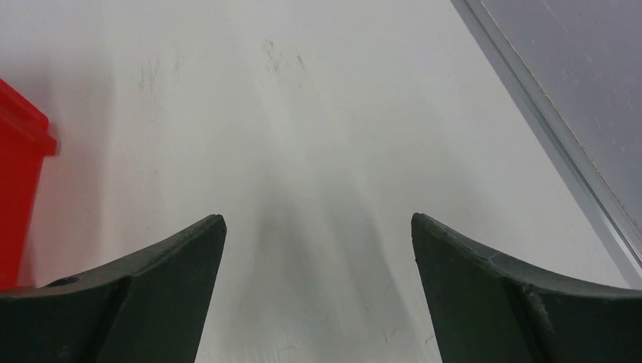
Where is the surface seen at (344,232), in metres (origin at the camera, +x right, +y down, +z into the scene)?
(0.015, 0.031, 0.202)

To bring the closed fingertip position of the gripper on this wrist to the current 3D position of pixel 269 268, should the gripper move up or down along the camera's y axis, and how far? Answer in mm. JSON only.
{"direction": "down", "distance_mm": 33}

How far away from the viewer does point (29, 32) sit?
0.800ft

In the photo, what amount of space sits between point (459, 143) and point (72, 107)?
27.1 cm

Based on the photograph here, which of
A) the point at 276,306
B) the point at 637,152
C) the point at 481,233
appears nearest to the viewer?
the point at 276,306

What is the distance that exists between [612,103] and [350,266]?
255mm

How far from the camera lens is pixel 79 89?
0.746 ft

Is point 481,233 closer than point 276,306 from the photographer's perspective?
No

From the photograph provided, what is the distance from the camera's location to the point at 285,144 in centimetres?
22.3

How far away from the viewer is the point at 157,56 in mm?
244

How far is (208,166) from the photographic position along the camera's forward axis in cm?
21.2

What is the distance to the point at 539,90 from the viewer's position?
0.959 feet

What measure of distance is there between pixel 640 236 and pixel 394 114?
8.00 inches

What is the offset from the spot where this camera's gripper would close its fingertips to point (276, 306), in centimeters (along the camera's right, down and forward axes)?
(-2.2, 5.3, 3.3)

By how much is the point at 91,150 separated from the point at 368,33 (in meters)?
0.22

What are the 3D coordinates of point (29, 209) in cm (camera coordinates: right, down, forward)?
(-16.8, 1.5, 18.7)

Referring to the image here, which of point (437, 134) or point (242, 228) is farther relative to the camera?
point (437, 134)

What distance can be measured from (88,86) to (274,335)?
211 mm

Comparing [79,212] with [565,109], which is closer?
[79,212]

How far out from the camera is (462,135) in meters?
0.24

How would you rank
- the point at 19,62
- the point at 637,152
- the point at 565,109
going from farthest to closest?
the point at 565,109 > the point at 637,152 > the point at 19,62

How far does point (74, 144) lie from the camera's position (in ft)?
0.69

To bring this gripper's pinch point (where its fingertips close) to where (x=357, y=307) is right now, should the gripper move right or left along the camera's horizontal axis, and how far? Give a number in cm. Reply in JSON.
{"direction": "right", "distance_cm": 2.3}

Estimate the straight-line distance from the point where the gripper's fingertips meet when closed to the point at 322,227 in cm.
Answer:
5.4

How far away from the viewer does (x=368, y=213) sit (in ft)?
0.68

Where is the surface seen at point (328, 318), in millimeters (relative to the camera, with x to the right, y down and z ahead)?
(5, 76, 182)

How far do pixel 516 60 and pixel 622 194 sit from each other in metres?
0.14
